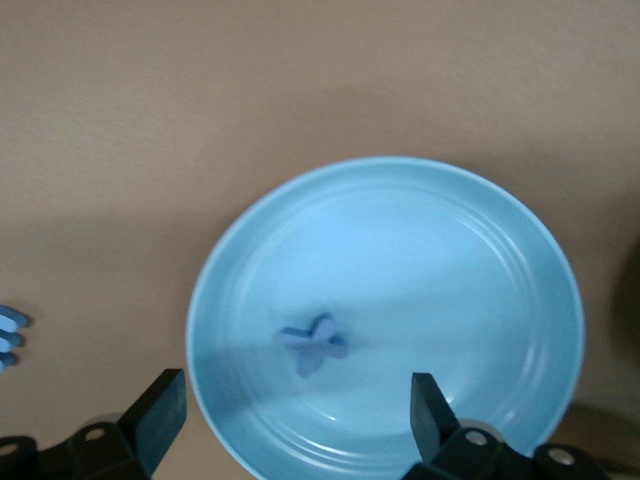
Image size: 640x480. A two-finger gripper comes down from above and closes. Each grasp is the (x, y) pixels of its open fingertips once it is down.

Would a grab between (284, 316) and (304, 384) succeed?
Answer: Yes

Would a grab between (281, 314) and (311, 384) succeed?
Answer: Yes

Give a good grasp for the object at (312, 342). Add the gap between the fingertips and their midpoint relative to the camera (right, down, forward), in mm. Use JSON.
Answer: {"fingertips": [[297, 301], [312, 390]], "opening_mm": 55, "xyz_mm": [-10, 57, 215]}

